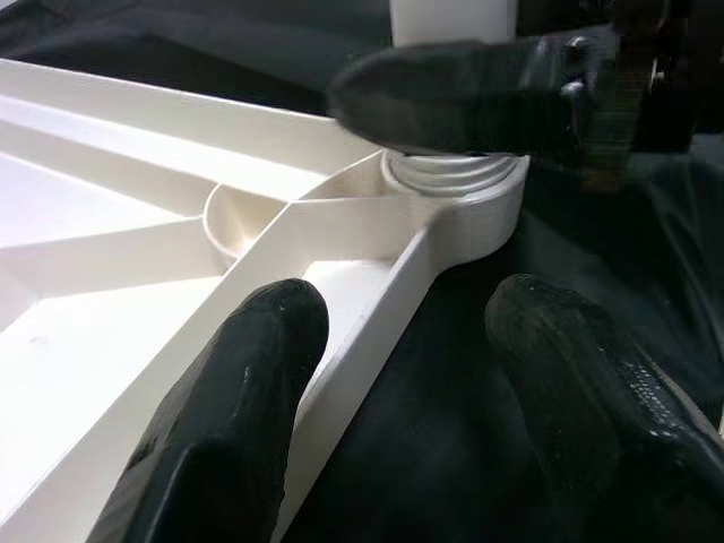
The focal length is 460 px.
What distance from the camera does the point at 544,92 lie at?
9.7cm

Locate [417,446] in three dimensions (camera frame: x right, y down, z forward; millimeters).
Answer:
(16, 54, 142)

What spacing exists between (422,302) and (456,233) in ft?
0.10

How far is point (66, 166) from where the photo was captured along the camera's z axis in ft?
0.88

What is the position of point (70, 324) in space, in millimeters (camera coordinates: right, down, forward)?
(-121, 22, 188)

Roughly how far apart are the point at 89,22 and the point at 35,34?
5.1 centimetres

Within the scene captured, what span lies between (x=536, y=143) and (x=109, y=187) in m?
0.23

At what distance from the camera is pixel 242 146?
228 millimetres

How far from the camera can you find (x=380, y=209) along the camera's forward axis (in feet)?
0.53

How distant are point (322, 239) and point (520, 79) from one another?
0.10m

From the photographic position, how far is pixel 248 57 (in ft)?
0.99

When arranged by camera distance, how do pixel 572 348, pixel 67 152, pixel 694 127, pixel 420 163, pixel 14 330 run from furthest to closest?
pixel 67 152
pixel 14 330
pixel 420 163
pixel 694 127
pixel 572 348

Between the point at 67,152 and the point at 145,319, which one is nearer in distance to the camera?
the point at 145,319

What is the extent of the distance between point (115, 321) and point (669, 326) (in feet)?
0.68

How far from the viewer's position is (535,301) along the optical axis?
82mm

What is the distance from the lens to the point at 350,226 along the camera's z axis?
6.69 inches

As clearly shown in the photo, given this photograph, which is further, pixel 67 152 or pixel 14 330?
pixel 67 152

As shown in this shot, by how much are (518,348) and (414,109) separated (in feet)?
0.21

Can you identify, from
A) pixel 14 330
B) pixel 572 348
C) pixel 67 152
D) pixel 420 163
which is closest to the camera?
pixel 572 348

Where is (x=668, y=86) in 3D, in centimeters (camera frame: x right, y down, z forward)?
(5.9, -3.6, 9.0)

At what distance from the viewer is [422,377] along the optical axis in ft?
0.51

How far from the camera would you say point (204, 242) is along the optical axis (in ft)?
0.57
